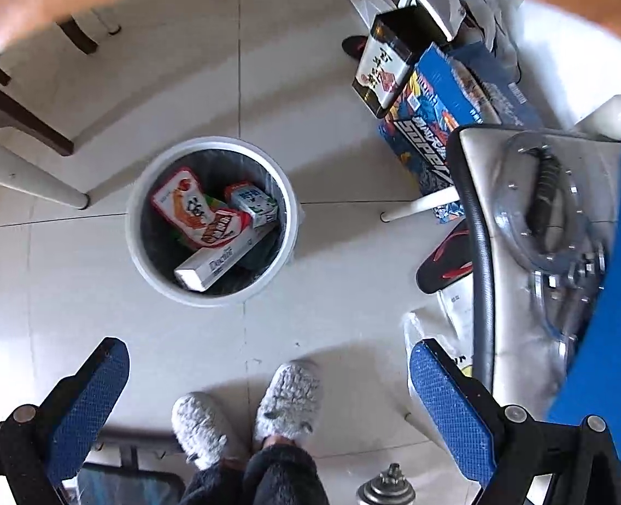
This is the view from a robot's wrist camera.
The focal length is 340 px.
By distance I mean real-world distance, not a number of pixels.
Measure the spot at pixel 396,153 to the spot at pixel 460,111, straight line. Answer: roughly 290 mm
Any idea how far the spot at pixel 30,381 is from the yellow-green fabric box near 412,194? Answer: not found
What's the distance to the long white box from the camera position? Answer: roughly 466 mm
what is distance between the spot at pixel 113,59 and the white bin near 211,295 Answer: roughly 807 mm
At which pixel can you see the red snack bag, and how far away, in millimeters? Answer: 197,214, 471 mm
